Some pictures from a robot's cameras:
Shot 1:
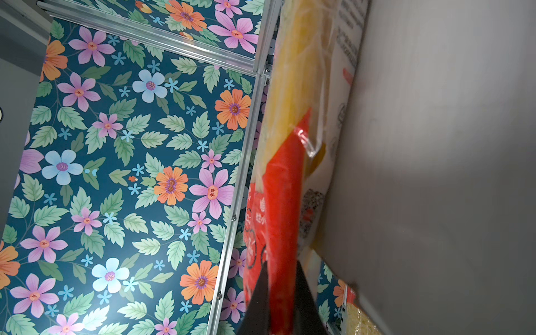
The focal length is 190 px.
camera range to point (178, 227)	21.5in.
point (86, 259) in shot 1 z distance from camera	19.5in.
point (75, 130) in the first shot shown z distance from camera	19.4in.
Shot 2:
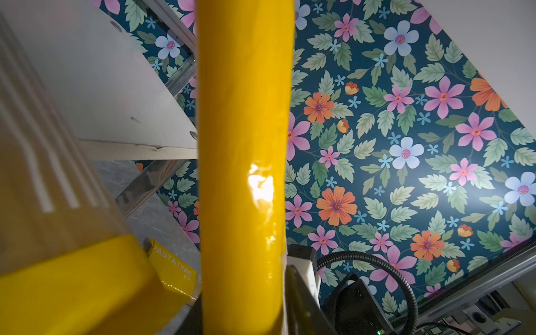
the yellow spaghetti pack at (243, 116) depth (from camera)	1.8in.
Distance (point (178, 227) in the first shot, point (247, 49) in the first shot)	20.4in.
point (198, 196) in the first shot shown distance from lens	22.0in.
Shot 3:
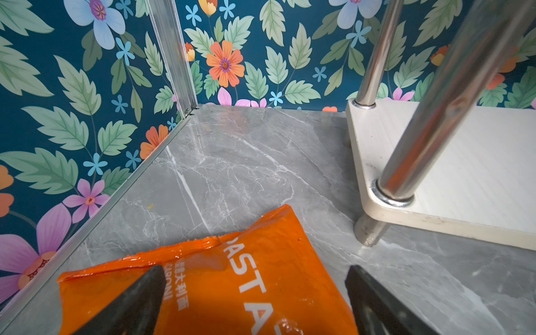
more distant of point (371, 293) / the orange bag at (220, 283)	The orange bag at (220, 283).
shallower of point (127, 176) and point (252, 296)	Point (252, 296).
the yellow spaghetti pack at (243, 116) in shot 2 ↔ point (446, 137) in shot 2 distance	28.1in.
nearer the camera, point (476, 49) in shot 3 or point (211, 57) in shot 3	Point (476, 49) in shot 3.
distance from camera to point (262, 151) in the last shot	12.0in.
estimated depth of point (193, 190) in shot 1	21.9in.
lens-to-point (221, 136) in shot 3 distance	13.4in.
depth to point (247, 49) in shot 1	20.4in.
